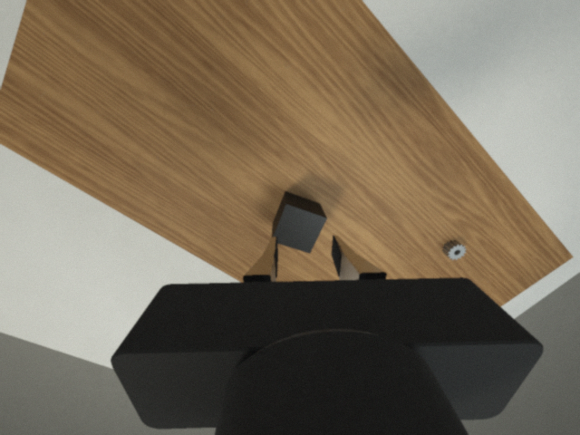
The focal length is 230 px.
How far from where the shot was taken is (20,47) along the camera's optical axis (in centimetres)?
20.5

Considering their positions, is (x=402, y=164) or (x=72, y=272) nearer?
(x=402, y=164)

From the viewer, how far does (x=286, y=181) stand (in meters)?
0.266

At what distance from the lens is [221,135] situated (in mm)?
242

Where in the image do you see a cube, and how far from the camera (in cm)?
(298, 222), 23.7 cm

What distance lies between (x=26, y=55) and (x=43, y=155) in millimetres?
92

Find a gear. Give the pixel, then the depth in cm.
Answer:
(454, 249), 29.9 cm

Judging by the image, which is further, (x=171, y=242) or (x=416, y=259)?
(x=416, y=259)

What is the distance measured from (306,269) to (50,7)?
36.5cm

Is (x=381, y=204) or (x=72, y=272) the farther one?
(x=72, y=272)

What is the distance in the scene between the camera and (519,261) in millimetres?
328

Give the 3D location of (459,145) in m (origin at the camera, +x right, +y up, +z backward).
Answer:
(0.194, 0.082, -0.258)

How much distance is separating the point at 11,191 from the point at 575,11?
2.005 ft

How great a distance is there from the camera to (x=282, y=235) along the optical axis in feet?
0.794

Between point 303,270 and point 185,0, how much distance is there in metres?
0.311

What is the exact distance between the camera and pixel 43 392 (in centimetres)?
169.0

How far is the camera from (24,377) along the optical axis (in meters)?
1.614

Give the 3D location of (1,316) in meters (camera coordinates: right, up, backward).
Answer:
(-0.420, -0.144, -0.328)

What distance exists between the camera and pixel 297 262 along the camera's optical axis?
31.2cm
